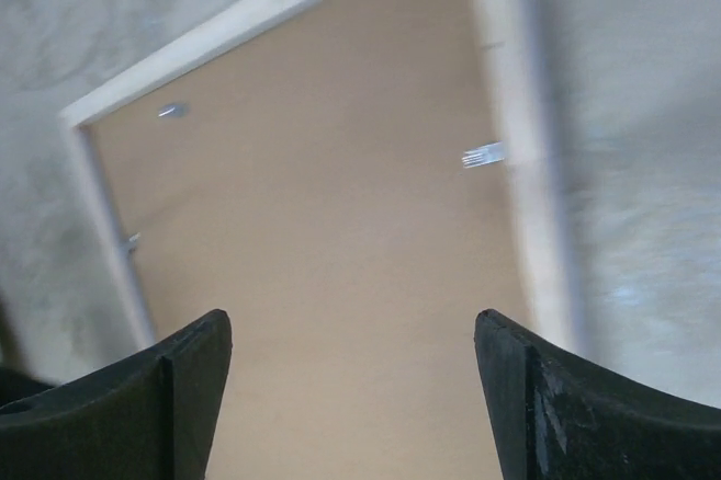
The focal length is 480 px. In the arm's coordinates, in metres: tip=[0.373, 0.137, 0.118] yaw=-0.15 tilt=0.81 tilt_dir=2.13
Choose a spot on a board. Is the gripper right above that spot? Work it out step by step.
Board: pixel (323, 197)
Spot straight below the gripper: (477, 247)
Error right in the image ≈ -0.091 m
Error up in the image ≈ 0.016 m
Image right, in the arm's axes = (cos(yaw), sin(yaw)) = (cos(-0.15), sin(-0.15)) = (0.989, -0.149)
Image up, in the arm's axes = (-sin(yaw), cos(yaw)) = (0.149, 0.989)
Move = error right × image right + error up × image up = -0.091 × (0.989, -0.149) + 0.016 × (0.149, 0.989) = (-0.088, 0.029) m
Goal = tip + move = (0.373, 0.137) + (-0.088, 0.029) = (0.285, 0.166) m
Distance to move = √((-0.088)² + 0.029²) = 0.093 m
Lined up (within 0.02 m)? 0.093 ≥ 0.02, so no
